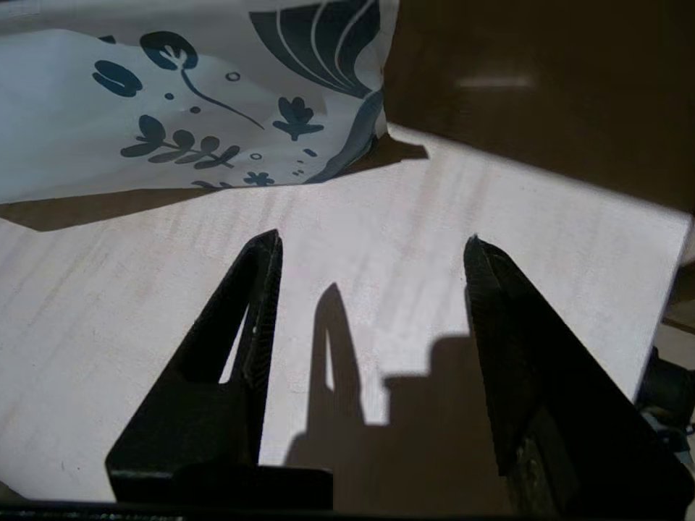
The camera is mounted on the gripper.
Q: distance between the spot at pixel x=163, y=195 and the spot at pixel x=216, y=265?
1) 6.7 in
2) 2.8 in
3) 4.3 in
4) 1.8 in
4
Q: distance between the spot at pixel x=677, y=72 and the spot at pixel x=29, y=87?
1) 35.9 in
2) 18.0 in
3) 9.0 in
3
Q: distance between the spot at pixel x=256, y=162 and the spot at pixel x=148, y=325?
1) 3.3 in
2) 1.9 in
1
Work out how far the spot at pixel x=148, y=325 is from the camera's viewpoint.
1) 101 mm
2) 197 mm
2
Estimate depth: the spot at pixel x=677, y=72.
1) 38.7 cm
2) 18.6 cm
2
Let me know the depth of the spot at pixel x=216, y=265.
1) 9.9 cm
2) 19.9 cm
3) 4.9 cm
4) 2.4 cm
2
